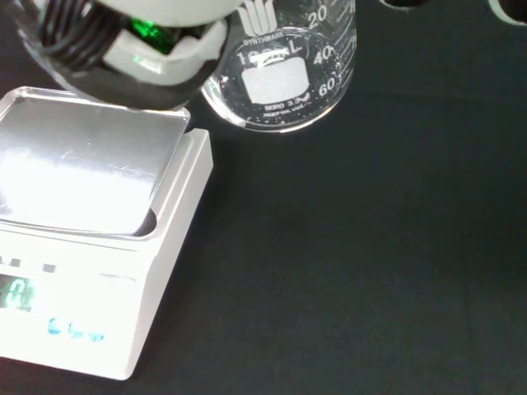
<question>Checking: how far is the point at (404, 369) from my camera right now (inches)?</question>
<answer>15.0</answer>
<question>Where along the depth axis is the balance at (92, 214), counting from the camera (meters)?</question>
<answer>0.399</answer>
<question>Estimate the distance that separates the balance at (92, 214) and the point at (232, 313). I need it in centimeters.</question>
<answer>13.8</answer>
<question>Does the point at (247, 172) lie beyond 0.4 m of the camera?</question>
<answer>Yep</answer>
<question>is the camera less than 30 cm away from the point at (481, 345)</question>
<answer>Nope</answer>
